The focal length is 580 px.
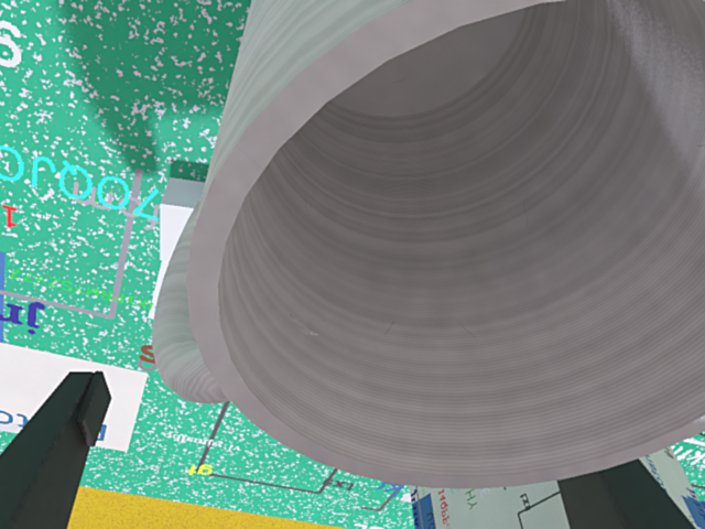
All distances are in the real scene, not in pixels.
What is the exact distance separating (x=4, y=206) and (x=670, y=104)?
0.589 feet

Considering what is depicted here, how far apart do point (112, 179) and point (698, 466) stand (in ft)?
0.994

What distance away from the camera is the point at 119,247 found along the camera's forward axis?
19.0 cm

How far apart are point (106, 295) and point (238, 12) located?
11.2 cm

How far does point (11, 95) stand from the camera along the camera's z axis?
15.4cm

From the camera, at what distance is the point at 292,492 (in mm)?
298

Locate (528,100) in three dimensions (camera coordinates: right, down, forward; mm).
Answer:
(39, -37, 133)

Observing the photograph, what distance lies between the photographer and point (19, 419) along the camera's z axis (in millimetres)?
248

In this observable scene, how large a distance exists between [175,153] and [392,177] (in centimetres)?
7.0

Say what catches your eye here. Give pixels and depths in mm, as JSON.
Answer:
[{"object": "mug", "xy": [489, 234], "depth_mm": 116}]

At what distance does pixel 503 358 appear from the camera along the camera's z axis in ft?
0.309

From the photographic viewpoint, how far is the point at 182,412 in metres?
0.250

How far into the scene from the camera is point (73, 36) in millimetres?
145

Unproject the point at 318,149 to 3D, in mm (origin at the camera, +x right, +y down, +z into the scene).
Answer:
(-8, -26, 131)

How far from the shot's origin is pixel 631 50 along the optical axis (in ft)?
0.312
